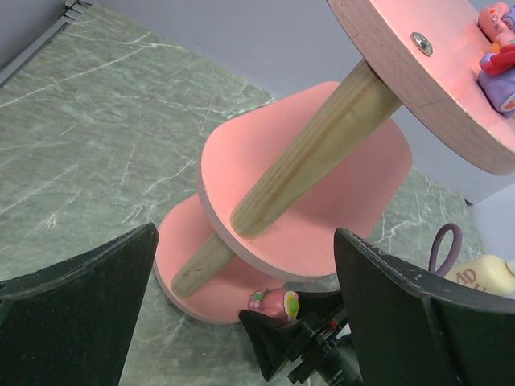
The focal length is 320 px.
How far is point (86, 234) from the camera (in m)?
0.38
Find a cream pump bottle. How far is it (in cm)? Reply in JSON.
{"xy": [487, 273], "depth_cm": 57.0}
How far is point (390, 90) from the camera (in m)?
0.14
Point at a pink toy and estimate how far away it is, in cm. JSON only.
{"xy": [278, 303], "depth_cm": 36.5}
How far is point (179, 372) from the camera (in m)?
0.35
